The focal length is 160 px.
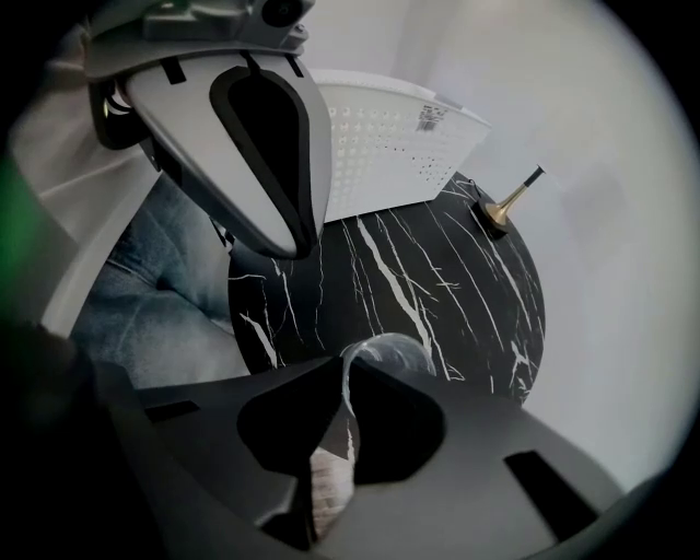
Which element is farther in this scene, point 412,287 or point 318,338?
point 412,287

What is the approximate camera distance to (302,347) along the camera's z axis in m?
0.211

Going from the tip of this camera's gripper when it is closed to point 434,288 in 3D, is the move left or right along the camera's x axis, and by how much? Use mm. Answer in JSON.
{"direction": "right", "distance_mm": 153}

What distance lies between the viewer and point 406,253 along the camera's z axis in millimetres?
292

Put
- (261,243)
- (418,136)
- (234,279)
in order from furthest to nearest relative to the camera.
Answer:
(234,279)
(418,136)
(261,243)

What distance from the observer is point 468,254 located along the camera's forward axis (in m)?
0.317

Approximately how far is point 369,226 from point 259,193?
0.266 meters

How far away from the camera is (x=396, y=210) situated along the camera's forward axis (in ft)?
1.091

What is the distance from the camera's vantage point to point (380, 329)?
0.233 m

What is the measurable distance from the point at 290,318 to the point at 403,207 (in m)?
0.316

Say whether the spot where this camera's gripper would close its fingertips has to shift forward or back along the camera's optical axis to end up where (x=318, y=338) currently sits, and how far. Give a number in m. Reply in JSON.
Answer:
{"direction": "forward", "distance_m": 0.111}

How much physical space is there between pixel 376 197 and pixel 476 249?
26.1cm

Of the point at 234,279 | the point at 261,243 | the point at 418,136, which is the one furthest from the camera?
the point at 234,279

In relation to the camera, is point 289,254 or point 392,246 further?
point 392,246

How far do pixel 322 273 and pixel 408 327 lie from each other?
15.7cm

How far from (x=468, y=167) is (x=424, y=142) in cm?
57.5

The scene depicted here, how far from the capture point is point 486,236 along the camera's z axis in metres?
0.354

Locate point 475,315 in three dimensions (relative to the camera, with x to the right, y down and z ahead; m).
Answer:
(0.229, 0.070, 0.261)

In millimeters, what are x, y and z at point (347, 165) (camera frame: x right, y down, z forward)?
(-6, -149, 195)

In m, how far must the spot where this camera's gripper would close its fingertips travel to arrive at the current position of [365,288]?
0.155

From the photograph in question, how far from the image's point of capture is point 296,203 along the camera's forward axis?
0.222ft

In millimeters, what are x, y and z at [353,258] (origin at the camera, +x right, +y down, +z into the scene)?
(4, -32, 272)

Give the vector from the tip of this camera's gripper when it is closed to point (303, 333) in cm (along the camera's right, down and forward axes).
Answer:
(-5.9, 2.4, 11.2)

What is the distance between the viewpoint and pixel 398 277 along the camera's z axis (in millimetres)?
270

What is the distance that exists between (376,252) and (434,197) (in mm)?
229

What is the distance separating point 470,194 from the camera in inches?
16.71

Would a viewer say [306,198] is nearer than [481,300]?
Yes
